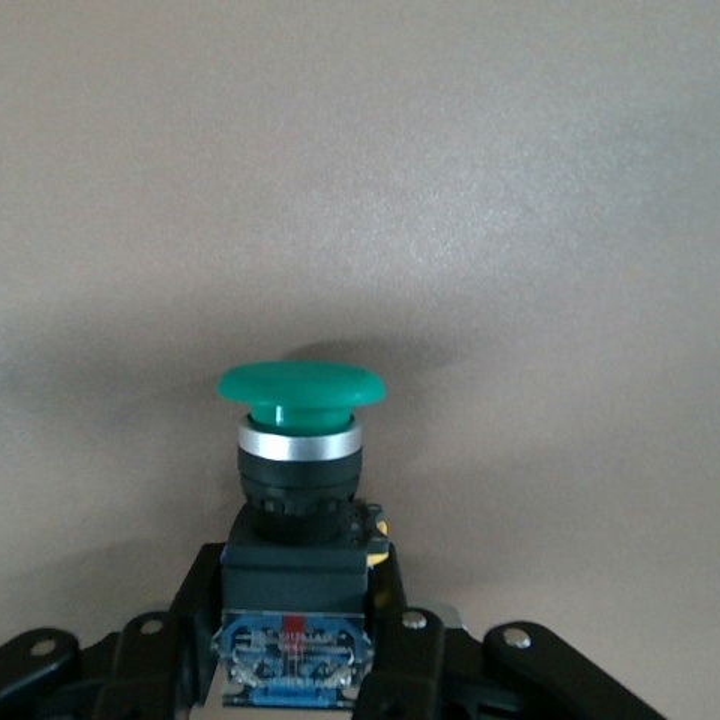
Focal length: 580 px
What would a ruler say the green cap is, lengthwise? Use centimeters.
3.8 centimeters.
